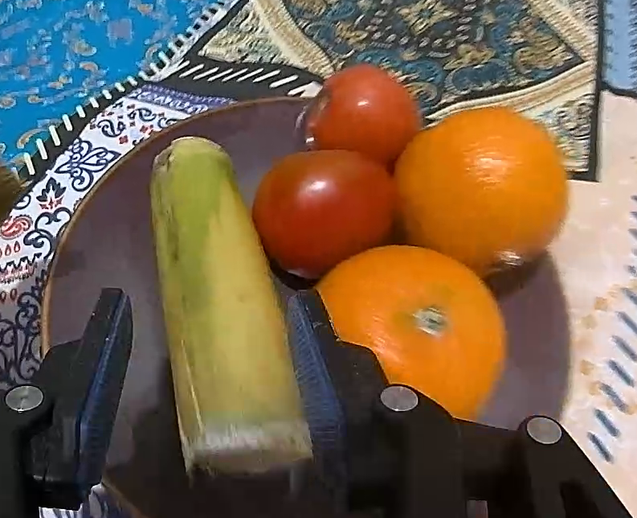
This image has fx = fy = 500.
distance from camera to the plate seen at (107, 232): 17.3 centimetres
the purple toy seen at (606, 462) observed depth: no purple toy in view
